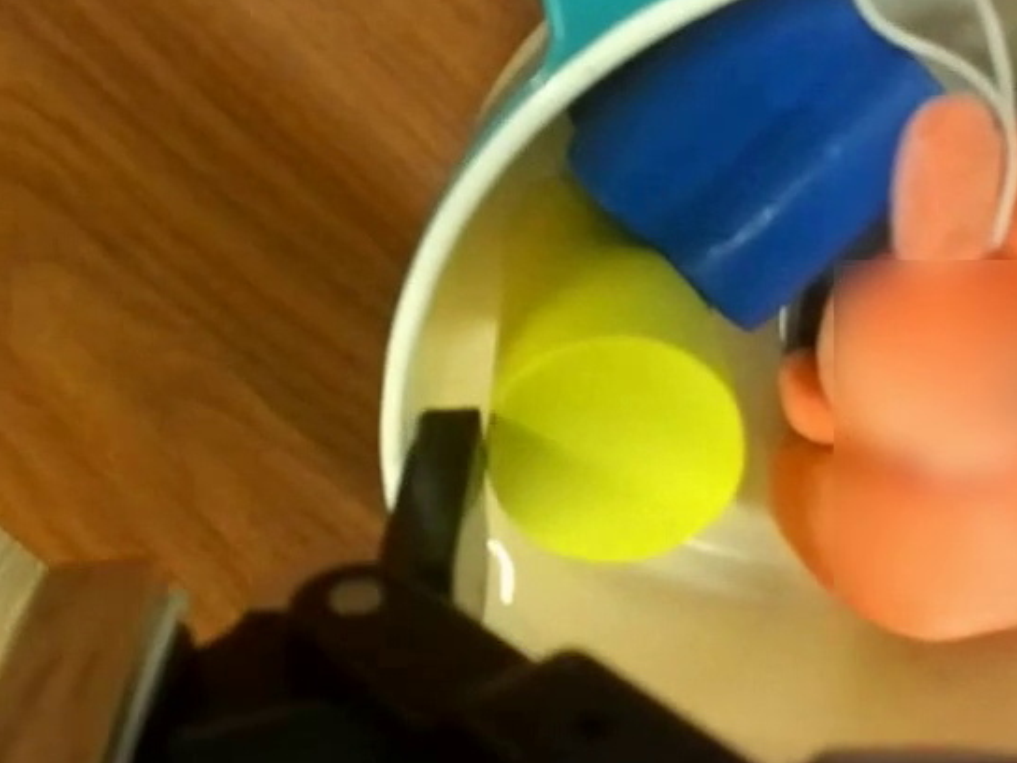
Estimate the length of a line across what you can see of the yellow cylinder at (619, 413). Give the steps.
Real size ~ 3.9 cm
Endpoints: (614, 561), (625, 241)
Apparent size = sqrt((625 - 614)**2 + (561 - 241)**2) = 320 px
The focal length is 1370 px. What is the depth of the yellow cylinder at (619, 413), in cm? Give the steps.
Distance from the camera = focal length * real size / apparent size = 1370 * 3.9 / 320 = 16.7 cm
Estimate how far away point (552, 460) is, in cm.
16.0
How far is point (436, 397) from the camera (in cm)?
16.6
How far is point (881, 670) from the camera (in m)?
0.21
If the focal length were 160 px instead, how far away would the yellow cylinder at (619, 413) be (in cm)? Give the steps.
Distance from the camera = focal length * real size / apparent size = 160 * 3.9 / 320 = 1.9 cm
